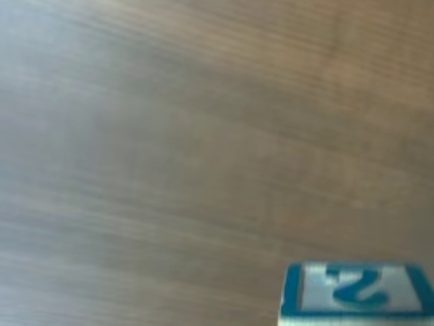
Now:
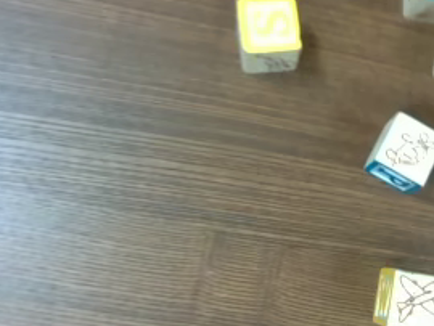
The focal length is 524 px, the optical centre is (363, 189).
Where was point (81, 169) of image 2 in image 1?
out of view
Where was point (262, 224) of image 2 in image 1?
out of view
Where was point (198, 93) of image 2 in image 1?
out of view
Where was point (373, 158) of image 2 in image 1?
out of view
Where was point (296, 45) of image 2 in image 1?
out of view
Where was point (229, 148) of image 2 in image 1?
out of view
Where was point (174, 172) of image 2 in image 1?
out of view
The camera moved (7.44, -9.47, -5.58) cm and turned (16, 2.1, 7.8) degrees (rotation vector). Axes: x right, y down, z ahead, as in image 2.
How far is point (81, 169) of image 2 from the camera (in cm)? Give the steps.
Match in image 1: out of view, so can't triangulate
Depth by eye ≈ 26.6 cm
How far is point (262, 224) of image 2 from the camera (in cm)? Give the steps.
Match in image 1: out of view, so can't triangulate
Depth by eye ≈ 28.2 cm
